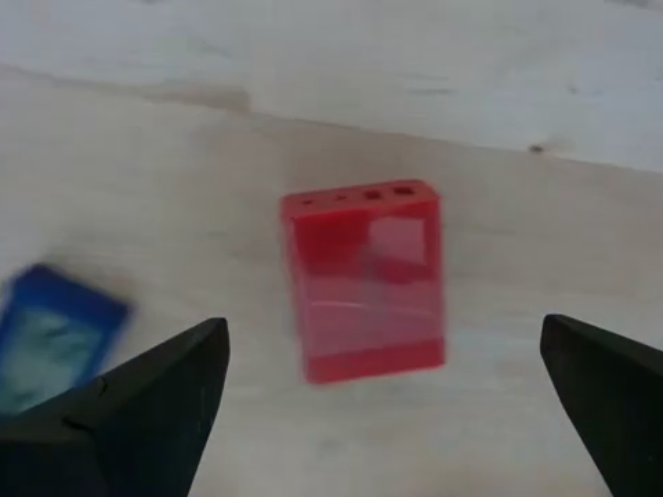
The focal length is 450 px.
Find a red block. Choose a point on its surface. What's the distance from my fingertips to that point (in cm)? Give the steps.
Where the fingertips would meet: at (383, 330), depth ~ 11.0 cm
Red block: at (366, 282), depth ~ 12.5 cm
Forward = object depth - fingertip depth = 12.5 - 11.0 = 1.5 cm
Right of the fingertips ~ -0.3 cm
Down from the fingertips ~ -1.1 cm
Straight-line distance = sqrt(forward**2 + right**2 + down**2) = sqrt(1.5**2 + (-0.3)**2 + (-1.1)**2) = 1.9 cm
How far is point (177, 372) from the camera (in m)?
0.080
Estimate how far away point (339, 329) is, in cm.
12.9
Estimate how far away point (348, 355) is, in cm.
13.3
